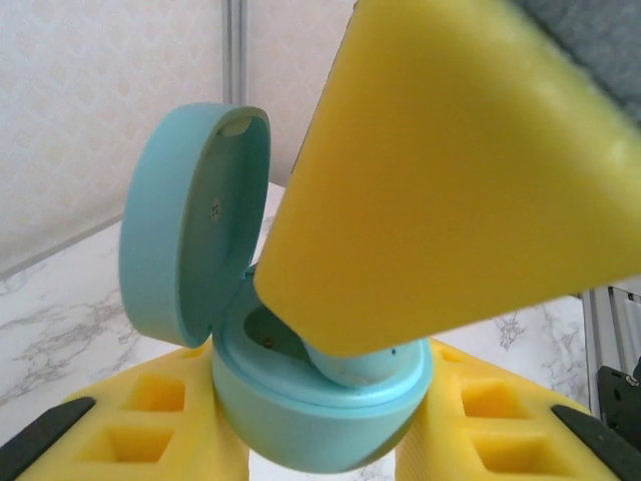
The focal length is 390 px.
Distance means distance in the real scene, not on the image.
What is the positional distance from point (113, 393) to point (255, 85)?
2.684ft

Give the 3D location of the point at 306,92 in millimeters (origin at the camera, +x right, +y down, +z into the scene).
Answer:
(-23, -285, 755)

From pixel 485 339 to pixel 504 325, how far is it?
4.9 cm

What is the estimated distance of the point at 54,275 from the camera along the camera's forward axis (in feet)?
1.70

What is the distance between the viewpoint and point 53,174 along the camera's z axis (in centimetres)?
54.7

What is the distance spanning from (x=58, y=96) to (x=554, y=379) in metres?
0.73

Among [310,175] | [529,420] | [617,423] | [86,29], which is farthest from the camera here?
[86,29]

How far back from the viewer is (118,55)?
1.855 feet

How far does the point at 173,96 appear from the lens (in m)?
0.69

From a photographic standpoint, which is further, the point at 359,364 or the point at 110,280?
the point at 110,280

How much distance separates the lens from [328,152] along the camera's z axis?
0.04 m

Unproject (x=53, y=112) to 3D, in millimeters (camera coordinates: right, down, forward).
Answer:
(-353, -169, 514)

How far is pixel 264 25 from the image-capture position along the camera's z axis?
0.73 metres

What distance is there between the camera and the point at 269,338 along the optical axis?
6.9 centimetres

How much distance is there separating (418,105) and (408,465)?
0.209 feet

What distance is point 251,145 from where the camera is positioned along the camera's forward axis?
3.58 inches

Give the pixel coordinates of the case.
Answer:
(190, 241)

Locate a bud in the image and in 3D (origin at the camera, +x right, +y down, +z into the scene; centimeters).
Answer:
[353, 367], at (0.5, 1.8, 5.4)

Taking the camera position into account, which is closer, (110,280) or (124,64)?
(110,280)
